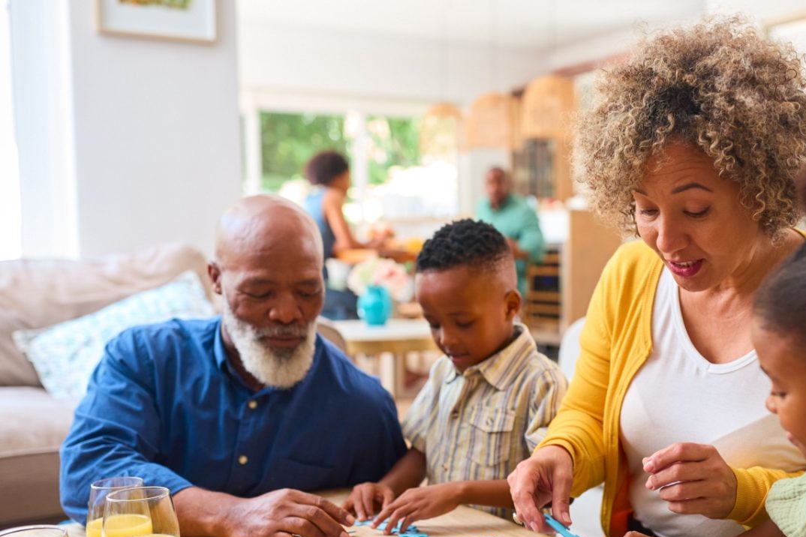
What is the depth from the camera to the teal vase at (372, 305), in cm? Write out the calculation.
Edge pixels: (374, 284), (374, 325)
Actual span across the line of sight ≈ 22.6 cm
Span in pixels = 325 - 284 = 41 px
Focal length ≈ 870 px
Distance from the camera = focal length × actual span / span in pixels = 870 × 22.6 / 41 = 479.6 cm
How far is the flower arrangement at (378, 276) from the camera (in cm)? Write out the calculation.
Edge pixels: (349, 273), (413, 285)
Actual span across the line of sight ≈ 37.2 cm
Span in pixels = √((413 - 349)² + (285 - 273)²) = 65 px
Distance from the camera = focal length × actual span / span in pixels = 870 × 37.2 / 65 = 497.9 cm
